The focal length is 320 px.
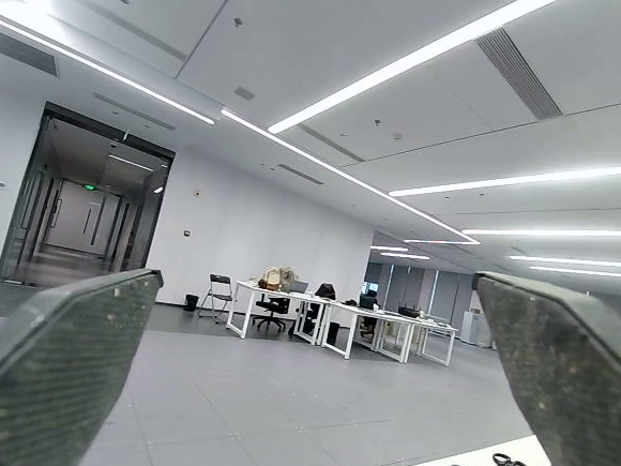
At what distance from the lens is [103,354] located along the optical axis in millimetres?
66

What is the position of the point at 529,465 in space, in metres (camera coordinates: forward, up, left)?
(0.582, -0.448, -0.424)

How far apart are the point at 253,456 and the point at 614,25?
3035mm

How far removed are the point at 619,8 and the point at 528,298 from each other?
2.559 m

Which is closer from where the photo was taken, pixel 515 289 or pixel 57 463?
pixel 57 463

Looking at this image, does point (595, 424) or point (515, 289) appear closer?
point (595, 424)

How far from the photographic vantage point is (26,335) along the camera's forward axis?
0.156ft

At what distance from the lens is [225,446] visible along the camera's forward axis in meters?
1.675

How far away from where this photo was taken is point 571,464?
0.188ft

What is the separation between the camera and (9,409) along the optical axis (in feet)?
0.138

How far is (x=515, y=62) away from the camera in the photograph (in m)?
2.207

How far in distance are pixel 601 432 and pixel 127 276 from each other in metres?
0.103

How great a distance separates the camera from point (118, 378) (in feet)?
0.246

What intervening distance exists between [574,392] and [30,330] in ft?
0.305

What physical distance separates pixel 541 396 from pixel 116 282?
0.096 metres

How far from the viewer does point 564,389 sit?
0.059 metres

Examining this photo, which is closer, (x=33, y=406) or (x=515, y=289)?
(x=33, y=406)

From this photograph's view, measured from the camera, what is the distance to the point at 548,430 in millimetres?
62

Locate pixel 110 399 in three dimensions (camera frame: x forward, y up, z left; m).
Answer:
(0.072, -0.038, 0.045)

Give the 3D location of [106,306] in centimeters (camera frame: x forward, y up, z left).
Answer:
(6.8, -1.5, 4.2)

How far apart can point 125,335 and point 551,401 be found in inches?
3.72
